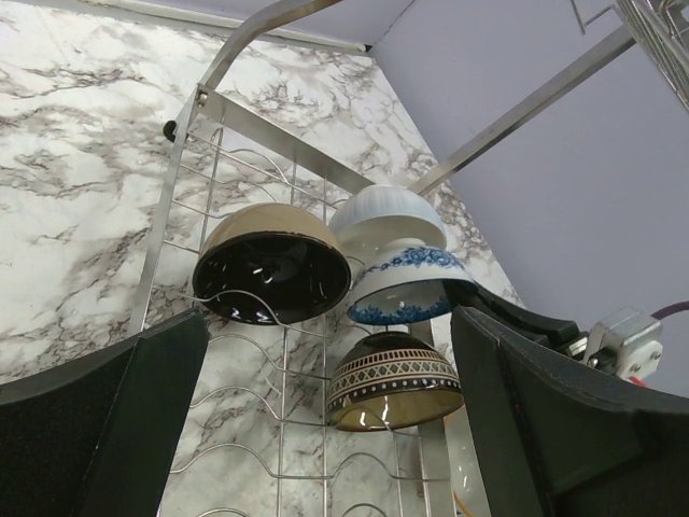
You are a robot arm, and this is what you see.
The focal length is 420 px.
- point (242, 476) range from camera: 31.9 centimeters
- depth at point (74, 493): 7.7 centimeters
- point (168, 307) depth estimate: 33.6 centimeters
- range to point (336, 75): 69.0 centimeters
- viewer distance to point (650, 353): 27.3 centimeters
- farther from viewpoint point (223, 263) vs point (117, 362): point (223, 263)
